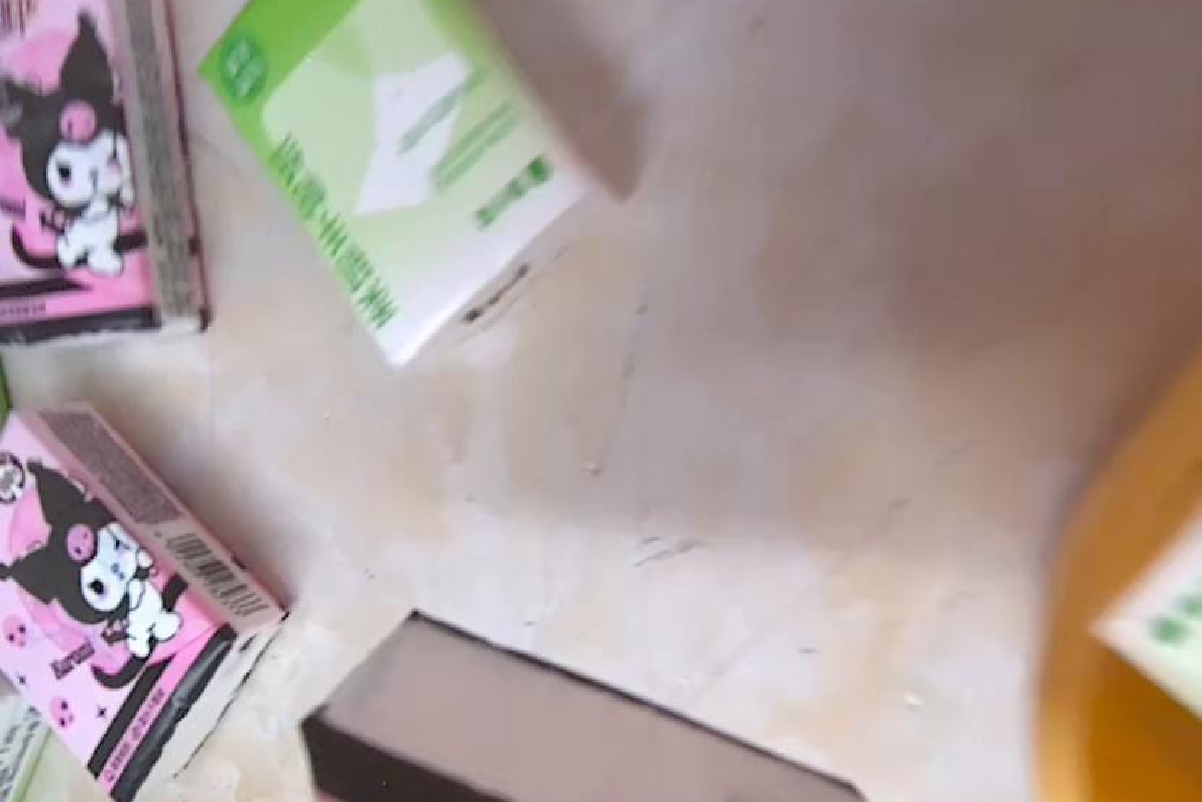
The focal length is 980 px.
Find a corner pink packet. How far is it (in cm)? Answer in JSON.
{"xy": [97, 594], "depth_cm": 21.8}
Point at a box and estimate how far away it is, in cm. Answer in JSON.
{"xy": [49, 70], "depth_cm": 20.7}
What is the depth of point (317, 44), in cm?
18.7
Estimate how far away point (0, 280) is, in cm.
21.7
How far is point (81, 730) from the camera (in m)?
0.225
